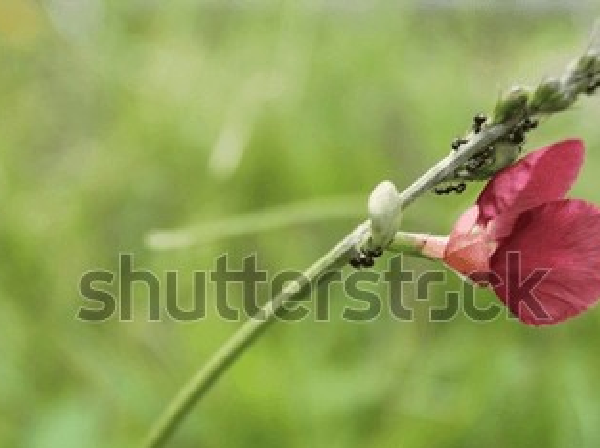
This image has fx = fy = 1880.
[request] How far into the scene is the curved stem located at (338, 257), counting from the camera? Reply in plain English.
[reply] The z-distance from the camera to the curved stem located at (338, 257) is 19cm.
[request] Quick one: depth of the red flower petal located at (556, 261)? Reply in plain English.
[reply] The red flower petal located at (556, 261) appears at a camera distance of 19cm.
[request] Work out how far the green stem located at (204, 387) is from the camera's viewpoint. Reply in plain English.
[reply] Looking through the camera, the green stem located at (204, 387) is about 20cm away.
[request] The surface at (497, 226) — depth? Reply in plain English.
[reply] Seen from the camera, the surface at (497, 226) lies at a depth of 20cm.
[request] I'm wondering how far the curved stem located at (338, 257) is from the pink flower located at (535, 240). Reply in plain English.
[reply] distance from the pink flower located at (535, 240) to the curved stem located at (338, 257) is roughly 2cm
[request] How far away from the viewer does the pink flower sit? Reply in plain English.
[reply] The scene depth at the pink flower is 19cm.
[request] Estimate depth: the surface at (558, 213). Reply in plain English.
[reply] From where the picture was taken, the surface at (558, 213) is about 19cm away.
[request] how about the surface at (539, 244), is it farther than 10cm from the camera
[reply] Yes.
